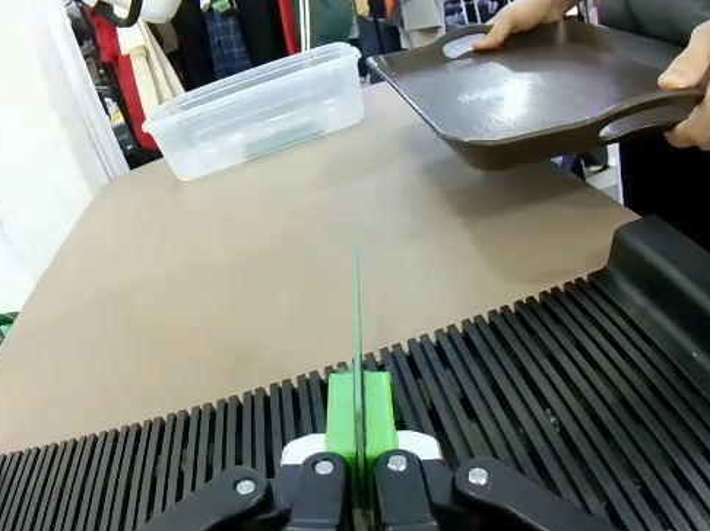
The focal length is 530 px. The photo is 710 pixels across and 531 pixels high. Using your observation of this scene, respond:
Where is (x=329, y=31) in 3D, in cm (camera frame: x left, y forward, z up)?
(8.7, 167.7, 79.9)

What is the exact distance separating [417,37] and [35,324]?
3049 millimetres

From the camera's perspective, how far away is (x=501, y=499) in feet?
0.30

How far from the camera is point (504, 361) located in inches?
9.89

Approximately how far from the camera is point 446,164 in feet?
1.75

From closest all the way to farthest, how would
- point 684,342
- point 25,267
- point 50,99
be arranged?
point 684,342, point 25,267, point 50,99

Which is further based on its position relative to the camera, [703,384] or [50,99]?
[50,99]

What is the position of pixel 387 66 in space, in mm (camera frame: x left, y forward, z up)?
(-41, 625, 249)

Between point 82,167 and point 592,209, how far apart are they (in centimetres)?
184.2

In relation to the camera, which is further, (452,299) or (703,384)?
(452,299)

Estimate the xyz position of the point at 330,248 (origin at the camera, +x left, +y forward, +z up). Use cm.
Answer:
(2.0, 44.1, 1.4)

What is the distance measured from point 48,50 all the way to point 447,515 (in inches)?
82.24

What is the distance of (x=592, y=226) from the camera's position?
359 millimetres

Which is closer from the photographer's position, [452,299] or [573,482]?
[573,482]

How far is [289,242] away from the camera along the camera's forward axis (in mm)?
475

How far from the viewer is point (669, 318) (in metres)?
0.23

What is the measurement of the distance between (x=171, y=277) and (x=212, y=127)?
0.29 m

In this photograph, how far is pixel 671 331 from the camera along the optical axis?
0.754 feet

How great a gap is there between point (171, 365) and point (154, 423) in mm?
85

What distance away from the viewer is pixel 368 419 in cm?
13.0

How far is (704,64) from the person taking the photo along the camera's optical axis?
26.6 centimetres

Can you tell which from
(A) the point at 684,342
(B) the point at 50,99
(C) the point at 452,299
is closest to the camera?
(A) the point at 684,342

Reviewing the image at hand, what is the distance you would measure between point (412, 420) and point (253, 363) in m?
0.14
